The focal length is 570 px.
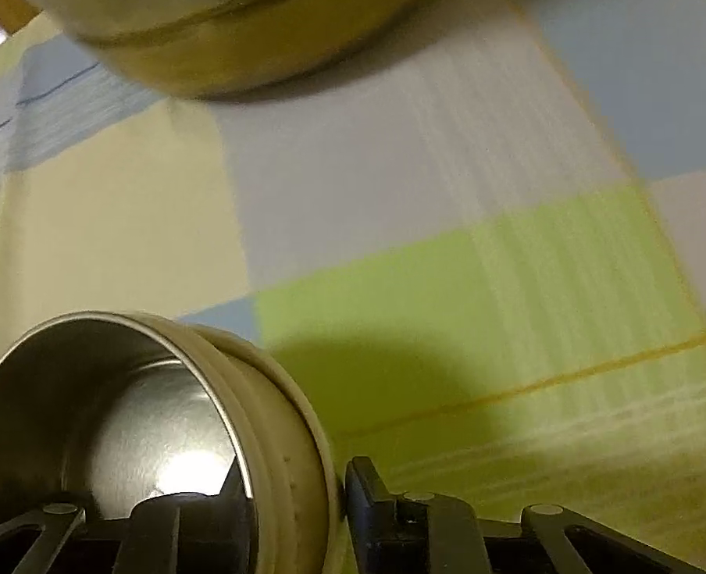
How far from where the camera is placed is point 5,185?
358 millimetres

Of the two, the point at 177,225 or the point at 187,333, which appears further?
the point at 177,225

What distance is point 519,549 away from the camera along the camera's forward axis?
0.283ft

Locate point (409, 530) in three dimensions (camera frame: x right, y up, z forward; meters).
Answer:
(0.010, -0.042, 0.095)

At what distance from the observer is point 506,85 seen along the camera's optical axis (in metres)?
0.265

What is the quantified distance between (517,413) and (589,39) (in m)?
0.190

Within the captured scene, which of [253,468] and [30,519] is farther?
[253,468]

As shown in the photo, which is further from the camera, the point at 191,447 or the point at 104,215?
the point at 104,215

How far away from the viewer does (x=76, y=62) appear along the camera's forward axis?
386 mm

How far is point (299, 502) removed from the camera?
119 mm

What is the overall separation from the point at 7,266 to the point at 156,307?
0.134m

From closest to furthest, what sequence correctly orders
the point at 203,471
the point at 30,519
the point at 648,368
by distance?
the point at 30,519 → the point at 203,471 → the point at 648,368

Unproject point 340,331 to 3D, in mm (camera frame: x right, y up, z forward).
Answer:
(-5, -18, 242)

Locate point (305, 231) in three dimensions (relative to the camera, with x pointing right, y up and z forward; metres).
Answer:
(-0.021, 0.025, 0.266)

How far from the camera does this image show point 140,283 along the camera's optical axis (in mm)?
285

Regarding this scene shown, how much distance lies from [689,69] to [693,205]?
7.9 cm

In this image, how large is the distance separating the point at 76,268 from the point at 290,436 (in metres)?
0.231

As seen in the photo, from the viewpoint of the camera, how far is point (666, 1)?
0.258m

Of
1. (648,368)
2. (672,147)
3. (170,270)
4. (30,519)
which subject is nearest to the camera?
(30,519)

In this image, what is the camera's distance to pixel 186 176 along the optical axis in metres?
0.302

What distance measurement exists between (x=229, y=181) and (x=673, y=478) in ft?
0.802

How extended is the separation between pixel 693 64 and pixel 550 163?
0.101 metres

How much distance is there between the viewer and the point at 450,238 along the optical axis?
0.244 m
